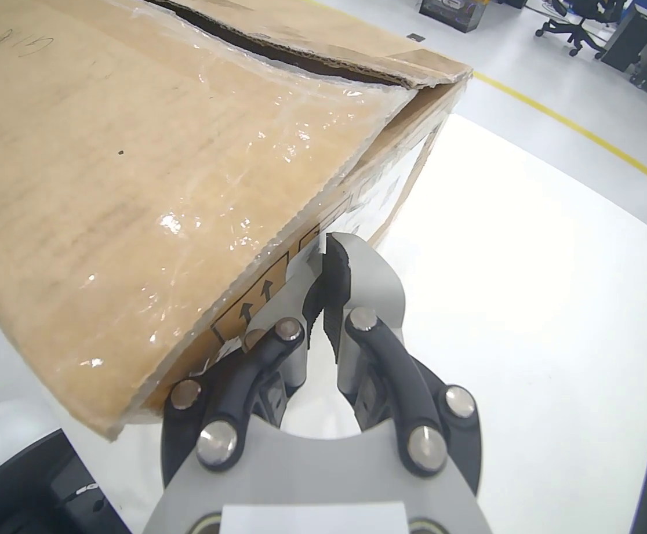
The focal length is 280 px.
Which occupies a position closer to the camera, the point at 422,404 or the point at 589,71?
the point at 422,404

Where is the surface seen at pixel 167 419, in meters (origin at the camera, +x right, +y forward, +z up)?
(-0.037, 0.067, -0.037)

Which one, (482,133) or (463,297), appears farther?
(482,133)

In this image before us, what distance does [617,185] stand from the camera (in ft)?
4.47

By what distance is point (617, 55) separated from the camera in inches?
82.72

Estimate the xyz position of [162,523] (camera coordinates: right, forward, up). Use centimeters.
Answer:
(-2.9, 4.9, -4.6)

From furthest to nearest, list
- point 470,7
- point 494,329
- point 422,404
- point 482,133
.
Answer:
1. point 470,7
2. point 482,133
3. point 494,329
4. point 422,404

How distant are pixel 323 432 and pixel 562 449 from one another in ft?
0.66

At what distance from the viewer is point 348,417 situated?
0.22 meters

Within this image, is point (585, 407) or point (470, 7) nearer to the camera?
point (585, 407)

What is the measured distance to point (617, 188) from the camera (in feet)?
4.44

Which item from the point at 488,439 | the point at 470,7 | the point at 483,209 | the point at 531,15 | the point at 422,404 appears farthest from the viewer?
the point at 531,15

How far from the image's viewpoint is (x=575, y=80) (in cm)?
191.3

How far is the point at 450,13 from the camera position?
204.3 centimetres

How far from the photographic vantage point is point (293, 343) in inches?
3.27

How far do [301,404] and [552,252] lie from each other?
32.2 centimetres

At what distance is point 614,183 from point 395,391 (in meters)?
2.11

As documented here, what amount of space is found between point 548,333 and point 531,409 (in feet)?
0.26

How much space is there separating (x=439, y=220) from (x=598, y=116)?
245.9 cm

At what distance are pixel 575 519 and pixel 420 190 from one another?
0.34m

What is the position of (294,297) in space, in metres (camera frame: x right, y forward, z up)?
(-0.011, 0.103, -0.011)

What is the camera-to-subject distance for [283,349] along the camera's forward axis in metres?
0.08

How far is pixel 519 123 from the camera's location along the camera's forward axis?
1525mm
